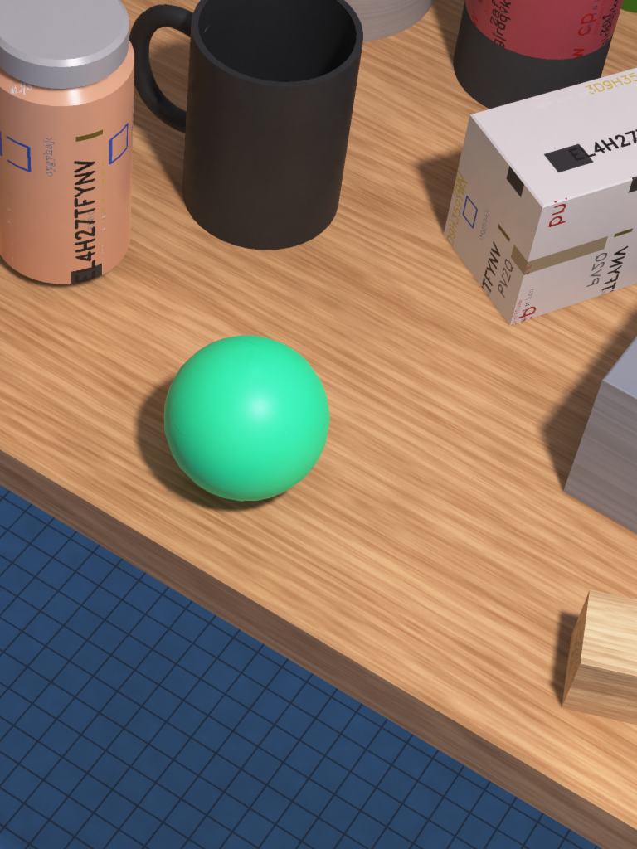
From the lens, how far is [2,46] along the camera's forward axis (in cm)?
69.6

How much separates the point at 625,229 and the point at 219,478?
0.23m

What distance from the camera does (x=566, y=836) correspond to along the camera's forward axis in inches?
58.29

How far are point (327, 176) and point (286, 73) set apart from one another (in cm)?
6.2

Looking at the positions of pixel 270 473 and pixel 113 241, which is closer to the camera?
pixel 270 473

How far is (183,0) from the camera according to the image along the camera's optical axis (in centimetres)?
92.5

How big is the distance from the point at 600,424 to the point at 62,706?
0.90 meters

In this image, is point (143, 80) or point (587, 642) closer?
point (587, 642)

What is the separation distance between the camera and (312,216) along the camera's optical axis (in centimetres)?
81.4

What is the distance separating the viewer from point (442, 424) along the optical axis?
766mm

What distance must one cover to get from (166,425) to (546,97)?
23.3 cm

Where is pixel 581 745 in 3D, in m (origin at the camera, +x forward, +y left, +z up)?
(0.676, -0.100, -0.122)

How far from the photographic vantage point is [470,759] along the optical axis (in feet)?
2.27

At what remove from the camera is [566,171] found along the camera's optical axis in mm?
760

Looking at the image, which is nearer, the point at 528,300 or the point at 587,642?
the point at 587,642

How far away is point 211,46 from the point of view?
31.43 inches

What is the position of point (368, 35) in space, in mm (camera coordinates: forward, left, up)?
(916, -26, 201)
